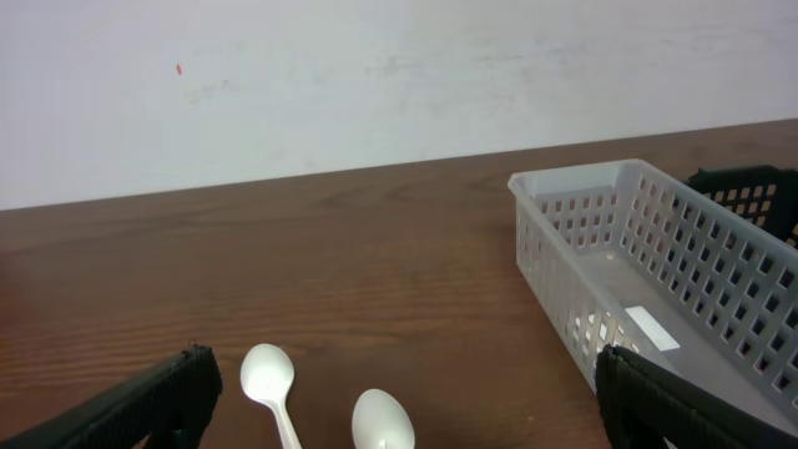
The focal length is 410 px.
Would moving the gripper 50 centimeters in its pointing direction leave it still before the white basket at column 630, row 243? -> No
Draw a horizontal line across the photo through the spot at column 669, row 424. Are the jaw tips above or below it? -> Above
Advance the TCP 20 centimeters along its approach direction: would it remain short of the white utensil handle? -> No
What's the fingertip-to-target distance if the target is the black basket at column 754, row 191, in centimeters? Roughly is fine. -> Approximately 40 centimeters
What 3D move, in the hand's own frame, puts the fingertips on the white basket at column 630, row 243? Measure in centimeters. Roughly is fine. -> 21 centimeters right; 11 centimeters down; 26 centimeters forward
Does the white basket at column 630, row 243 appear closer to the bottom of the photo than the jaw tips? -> No
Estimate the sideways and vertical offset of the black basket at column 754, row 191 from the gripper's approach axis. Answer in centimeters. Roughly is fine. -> 31 centimeters right; 5 centimeters down
